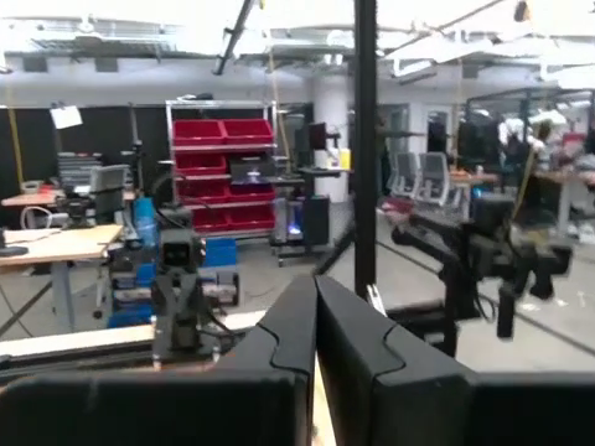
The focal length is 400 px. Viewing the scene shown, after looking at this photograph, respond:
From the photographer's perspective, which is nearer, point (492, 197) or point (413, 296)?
point (492, 197)

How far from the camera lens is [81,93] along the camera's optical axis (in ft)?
14.441

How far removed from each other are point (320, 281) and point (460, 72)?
5.555m

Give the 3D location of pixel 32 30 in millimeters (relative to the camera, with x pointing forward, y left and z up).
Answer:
(4178, 2863, 2085)

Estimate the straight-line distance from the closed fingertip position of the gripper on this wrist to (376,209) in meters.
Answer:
0.690

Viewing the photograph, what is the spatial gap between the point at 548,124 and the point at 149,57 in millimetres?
4681

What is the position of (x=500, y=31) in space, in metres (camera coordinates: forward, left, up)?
(4.653, -2.297, 2.176)

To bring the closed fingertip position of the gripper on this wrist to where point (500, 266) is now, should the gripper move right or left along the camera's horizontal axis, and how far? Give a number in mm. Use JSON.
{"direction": "right", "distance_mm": 353}

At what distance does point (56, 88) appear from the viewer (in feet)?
14.249

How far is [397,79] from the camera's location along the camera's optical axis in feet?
16.157

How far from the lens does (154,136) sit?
443.6 cm

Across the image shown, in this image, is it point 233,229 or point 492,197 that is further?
point 233,229

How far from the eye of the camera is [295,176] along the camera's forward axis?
14.256 ft

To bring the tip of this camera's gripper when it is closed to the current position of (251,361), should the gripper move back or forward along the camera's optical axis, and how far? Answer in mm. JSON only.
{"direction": "back", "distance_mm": 48}

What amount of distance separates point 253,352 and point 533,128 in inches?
222.82

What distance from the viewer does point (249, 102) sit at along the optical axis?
480.9cm

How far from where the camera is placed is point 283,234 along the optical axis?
14.865 ft

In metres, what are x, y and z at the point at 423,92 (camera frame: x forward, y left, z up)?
(4.961, -1.524, 1.591)

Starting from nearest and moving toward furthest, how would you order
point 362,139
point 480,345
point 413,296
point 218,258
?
point 362,139 < point 480,345 < point 413,296 < point 218,258

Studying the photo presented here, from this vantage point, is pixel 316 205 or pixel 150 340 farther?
pixel 316 205

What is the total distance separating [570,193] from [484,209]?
4.663m

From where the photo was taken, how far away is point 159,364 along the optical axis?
710 millimetres

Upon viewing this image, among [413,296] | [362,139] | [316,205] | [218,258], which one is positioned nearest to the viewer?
[362,139]

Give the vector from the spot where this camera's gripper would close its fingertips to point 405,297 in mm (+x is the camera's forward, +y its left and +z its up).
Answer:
(3070, -840, -568)

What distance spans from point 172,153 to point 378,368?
459.6cm

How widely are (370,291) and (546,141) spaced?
496.5 cm

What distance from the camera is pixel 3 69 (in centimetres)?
420.9
